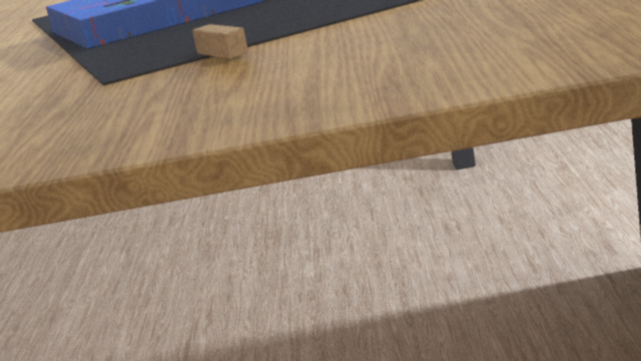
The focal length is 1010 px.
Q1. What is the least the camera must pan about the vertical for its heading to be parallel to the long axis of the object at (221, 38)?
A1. 34 deg

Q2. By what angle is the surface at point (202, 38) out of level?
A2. 90 deg

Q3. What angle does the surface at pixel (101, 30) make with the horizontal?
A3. 90 deg

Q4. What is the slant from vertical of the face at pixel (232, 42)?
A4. 1 deg

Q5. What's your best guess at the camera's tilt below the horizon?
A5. 20 deg

